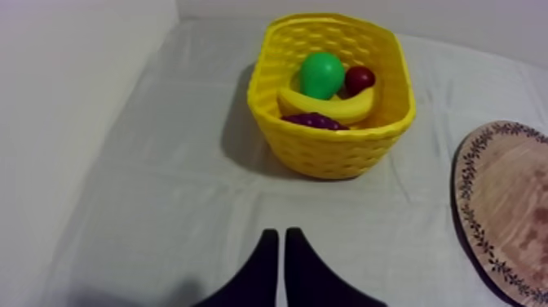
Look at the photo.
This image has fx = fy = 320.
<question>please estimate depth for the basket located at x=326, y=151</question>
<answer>0.336 meters.</answer>
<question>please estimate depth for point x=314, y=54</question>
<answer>0.457 meters.</answer>
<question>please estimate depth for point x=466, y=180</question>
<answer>0.368 meters.</answer>
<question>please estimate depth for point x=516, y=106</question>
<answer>0.457 meters.</answer>
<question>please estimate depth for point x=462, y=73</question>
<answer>0.509 meters.</answer>
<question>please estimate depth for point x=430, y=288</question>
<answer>0.301 meters.</answer>
